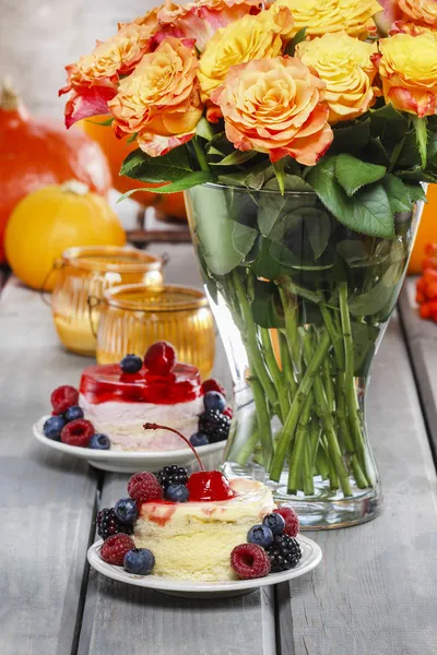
How far away from the viewer does the small pumpkin seen at (57, 229) sit? Reply in plain English.
I'd say 162 cm.
Give an estimate of the overall length of the small white plate seen at (208, 587). Reply in plain English.
12 cm or so.
which is nearer, the glass vase or the amber glass candle holder seen at (156, 323)
Reply in plain English.
It looks like the glass vase is nearer.
